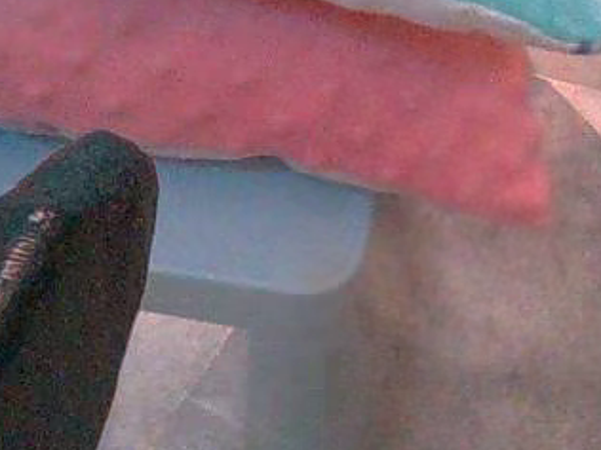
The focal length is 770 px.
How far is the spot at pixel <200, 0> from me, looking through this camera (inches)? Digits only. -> 8.8
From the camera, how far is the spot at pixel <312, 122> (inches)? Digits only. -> 9.6
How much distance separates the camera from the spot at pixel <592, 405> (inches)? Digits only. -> 23.1
